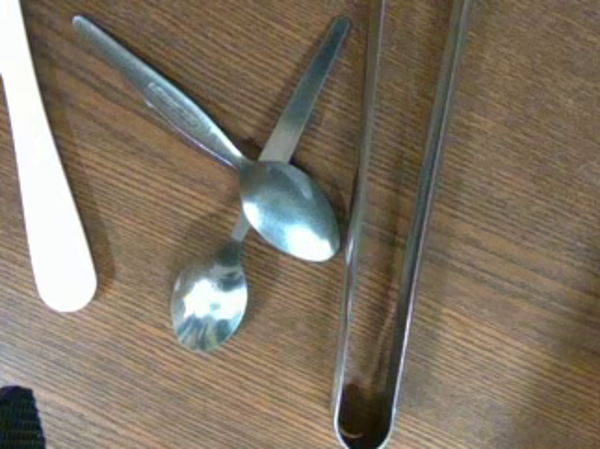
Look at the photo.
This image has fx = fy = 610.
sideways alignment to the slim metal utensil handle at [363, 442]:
Right by 1.3 cm.
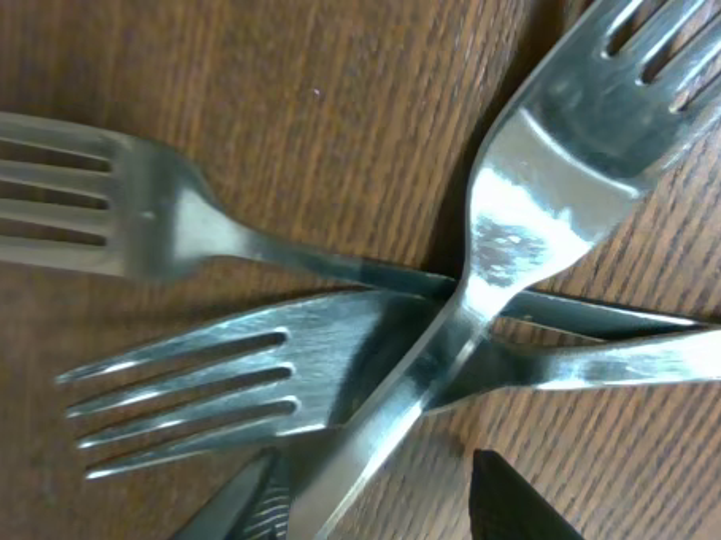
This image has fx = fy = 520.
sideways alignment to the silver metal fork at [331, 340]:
Left by 0.8 cm.
